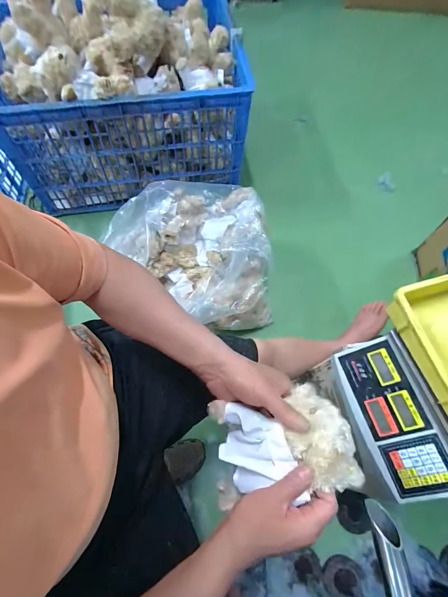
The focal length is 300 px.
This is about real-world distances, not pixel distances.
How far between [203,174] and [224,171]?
0.082 meters

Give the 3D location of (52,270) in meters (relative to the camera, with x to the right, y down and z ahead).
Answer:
(-0.184, -0.028, 0.311)

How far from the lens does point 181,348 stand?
15.08 inches

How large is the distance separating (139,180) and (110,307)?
0.885m

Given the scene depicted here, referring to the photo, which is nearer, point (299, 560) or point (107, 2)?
point (299, 560)

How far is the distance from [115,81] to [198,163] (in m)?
0.397

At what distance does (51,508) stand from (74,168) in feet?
3.682

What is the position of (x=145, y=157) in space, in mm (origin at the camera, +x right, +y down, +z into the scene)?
(-285, -496, 1085)

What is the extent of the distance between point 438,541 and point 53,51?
1730 millimetres

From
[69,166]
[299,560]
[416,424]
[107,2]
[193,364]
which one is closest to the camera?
[193,364]

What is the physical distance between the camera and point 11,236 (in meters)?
0.266

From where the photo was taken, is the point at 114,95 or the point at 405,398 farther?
the point at 114,95

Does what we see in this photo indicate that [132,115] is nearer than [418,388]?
No

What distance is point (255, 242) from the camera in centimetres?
87.2

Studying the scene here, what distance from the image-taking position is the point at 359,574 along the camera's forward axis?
2.344ft

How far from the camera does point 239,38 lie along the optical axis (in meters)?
1.082

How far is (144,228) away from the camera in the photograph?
0.963 meters

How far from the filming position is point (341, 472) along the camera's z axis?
1.055 feet

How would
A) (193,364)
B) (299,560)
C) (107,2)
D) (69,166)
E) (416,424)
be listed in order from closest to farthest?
(193,364), (416,424), (299,560), (107,2), (69,166)

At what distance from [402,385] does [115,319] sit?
49.0 cm

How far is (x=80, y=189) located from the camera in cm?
115.8

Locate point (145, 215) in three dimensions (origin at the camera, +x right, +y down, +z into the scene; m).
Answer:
(-0.246, -0.250, 0.926)

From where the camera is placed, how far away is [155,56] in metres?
1.023
